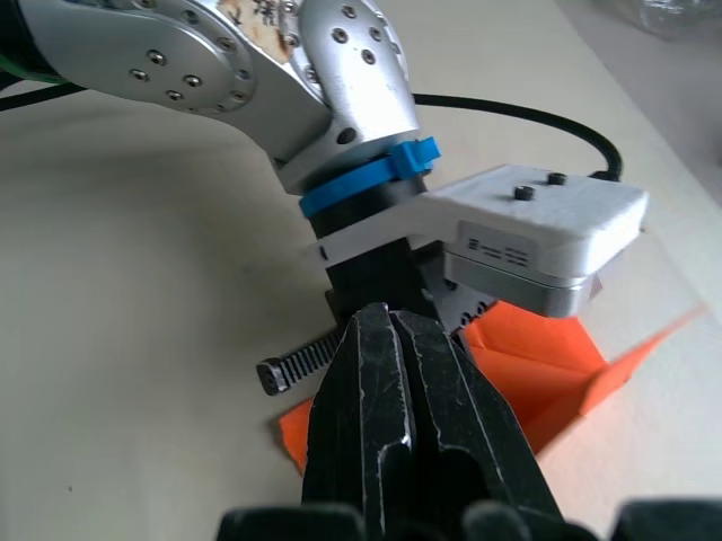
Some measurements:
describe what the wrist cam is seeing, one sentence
A silver robot arm with a blue band and a white camera-like module reaches over an open orange box-like object on a pale surface, with black gripper fingers in the foreground.
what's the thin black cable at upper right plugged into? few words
the white module on the arm
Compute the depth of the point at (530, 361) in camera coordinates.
around 8.2 in
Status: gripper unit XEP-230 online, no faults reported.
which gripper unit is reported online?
XEP-230
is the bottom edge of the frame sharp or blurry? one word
Blurry
